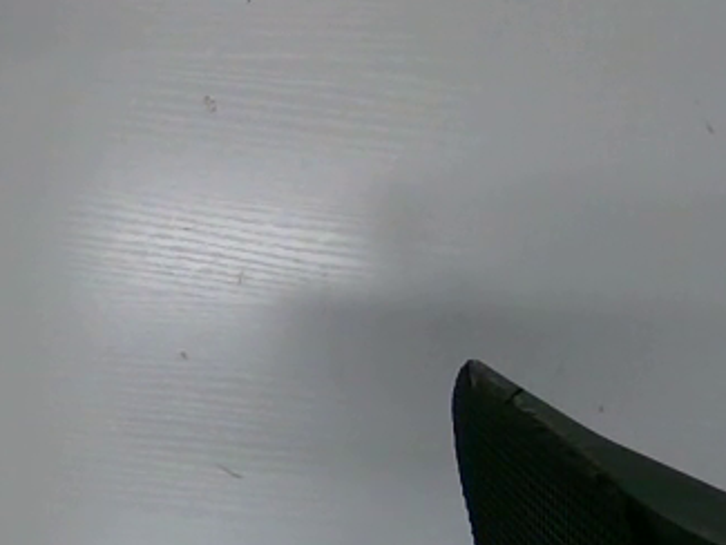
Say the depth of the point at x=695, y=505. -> 9.1 centimetres
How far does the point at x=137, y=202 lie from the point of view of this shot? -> 39.9 centimetres
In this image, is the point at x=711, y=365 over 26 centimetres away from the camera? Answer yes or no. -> Yes
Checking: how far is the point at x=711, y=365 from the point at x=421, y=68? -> 17.7 centimetres
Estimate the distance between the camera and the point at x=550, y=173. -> 39.5 centimetres
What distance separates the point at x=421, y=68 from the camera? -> 39.6 centimetres
